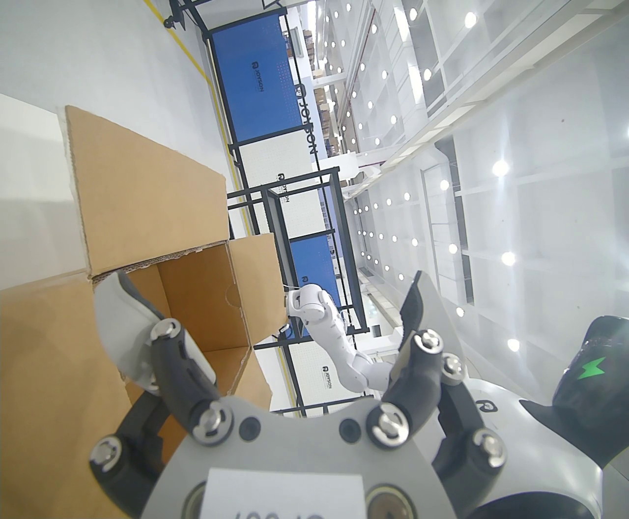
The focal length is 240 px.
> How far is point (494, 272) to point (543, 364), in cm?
around 158.6 cm
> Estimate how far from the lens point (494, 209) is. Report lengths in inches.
around 146.1 in
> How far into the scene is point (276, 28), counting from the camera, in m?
around 2.688 m
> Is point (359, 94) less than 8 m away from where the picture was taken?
yes
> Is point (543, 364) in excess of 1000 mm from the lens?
yes
